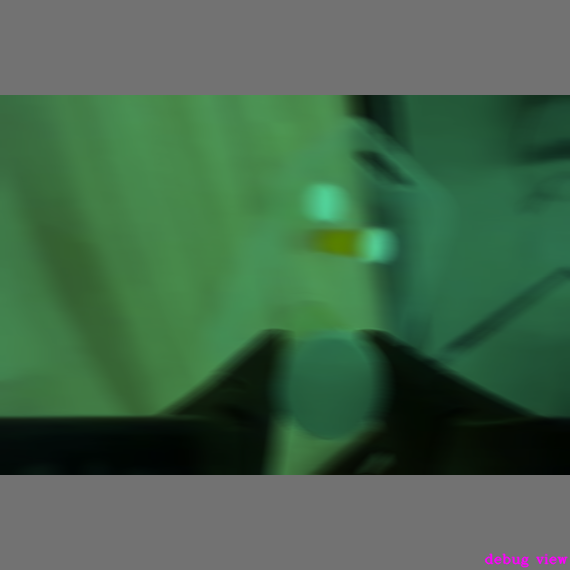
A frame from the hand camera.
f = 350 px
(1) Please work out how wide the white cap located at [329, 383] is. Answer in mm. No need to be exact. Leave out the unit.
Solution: 25
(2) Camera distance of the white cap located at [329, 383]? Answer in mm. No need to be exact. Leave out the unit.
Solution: 80
